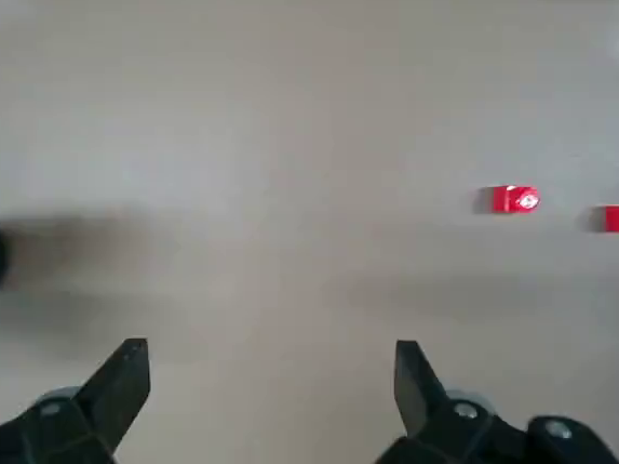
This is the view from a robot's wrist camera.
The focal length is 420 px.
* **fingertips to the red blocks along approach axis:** 34.7 cm.
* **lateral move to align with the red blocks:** Right by 26.1 cm.
